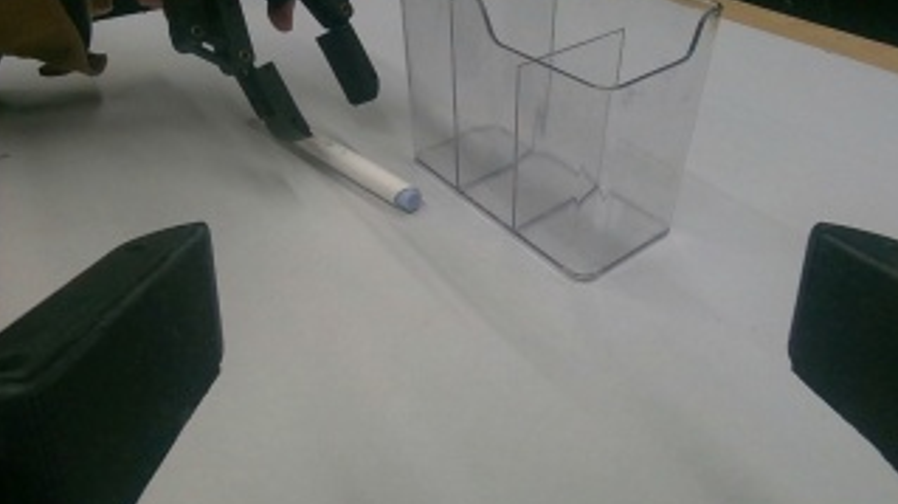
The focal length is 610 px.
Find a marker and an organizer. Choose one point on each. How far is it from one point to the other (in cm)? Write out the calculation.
Marker: pixel (342, 159), depth ≈ 31.2 cm
Organizer: pixel (586, 164), depth ≈ 21.8 cm
Gap across the image ≈ 10.2 cm
Depth gap = 31.2 − 21.8 = 9.4 cm
Distance = √(gap across the image² + depth gap²) = √(10.2² + 9.4²) = 13.9 cm
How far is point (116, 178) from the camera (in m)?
0.322
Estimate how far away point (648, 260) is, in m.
0.259
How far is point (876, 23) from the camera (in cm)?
190.3
